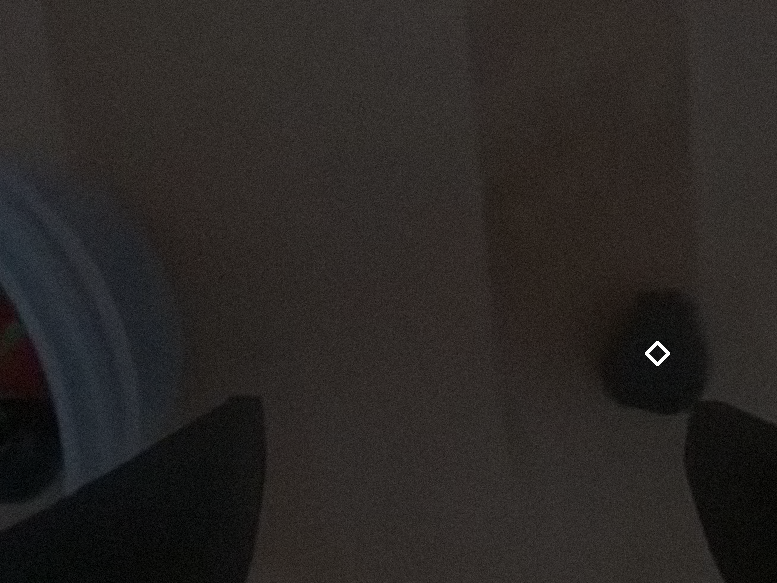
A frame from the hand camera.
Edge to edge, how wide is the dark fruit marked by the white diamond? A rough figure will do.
2 cm.
